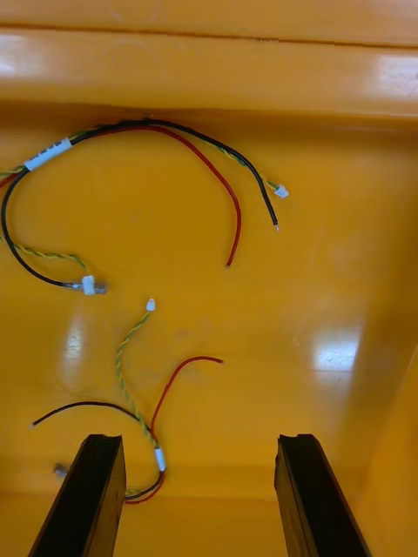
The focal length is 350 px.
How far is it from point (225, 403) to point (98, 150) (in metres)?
0.164

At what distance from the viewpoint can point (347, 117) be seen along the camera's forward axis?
0.089 metres

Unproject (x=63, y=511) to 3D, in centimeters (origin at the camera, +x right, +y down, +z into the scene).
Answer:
(-3.1, 5.3, 7.6)

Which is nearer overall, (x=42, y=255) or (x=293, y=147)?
(x=293, y=147)

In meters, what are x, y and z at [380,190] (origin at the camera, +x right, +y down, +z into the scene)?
(0.083, -0.041, 0.159)

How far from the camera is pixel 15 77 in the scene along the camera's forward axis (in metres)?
0.084

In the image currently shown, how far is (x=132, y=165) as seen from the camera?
0.154 m

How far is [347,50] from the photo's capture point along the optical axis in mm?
81

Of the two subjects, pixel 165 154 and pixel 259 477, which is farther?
pixel 259 477

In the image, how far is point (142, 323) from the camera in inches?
7.53

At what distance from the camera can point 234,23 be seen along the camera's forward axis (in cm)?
7.9

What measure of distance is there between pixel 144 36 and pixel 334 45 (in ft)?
0.148

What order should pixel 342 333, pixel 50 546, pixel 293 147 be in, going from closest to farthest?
pixel 50 546
pixel 293 147
pixel 342 333

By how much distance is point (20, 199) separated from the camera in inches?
6.31

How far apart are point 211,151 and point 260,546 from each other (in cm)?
27.0

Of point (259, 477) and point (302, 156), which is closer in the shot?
point (302, 156)

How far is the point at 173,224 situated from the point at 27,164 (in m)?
0.069

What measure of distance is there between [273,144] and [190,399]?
0.157 m

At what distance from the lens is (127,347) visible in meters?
0.199

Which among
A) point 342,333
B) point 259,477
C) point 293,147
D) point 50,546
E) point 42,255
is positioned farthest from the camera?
point 259,477

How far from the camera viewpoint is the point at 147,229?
0.549ft

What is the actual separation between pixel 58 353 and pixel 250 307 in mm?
114

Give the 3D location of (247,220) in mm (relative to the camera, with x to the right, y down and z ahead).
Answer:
(22, -28, 166)
